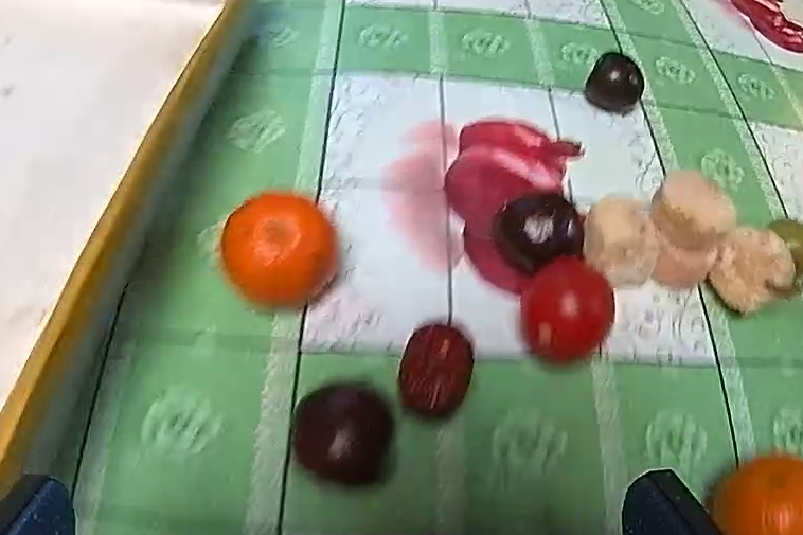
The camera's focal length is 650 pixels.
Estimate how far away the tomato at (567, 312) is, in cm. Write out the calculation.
Physical size ≈ 3.1 cm
Endpoints: (567, 257), (567, 361)
Size in the image = 361 − 257 = 104 px
Depth = focal length × physical size ÷ size in the image = 650 × 3.1 ÷ 104 = 19.4 cm
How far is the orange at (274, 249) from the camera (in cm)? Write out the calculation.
Physical size ≈ 3.4 cm
Endpoints: (220, 249), (337, 249)
Size in the image = 337 − 220 = 117 px
Depth = focal length × physical size ÷ size in the image = 650 × 3.4 ÷ 117 = 18.9 cm
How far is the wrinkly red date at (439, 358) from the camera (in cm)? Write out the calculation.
Physical size ≈ 2.6 cm
Endpoints: (421, 414), (451, 326)
Size in the image = √((451 − 421)² + (414 − 326)²) = 93 px
Depth = focal length × physical size ÷ size in the image = 650 × 2.6 ÷ 93 = 18.2 cm
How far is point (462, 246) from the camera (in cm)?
22.2
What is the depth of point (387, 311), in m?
0.206
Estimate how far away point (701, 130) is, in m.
0.265
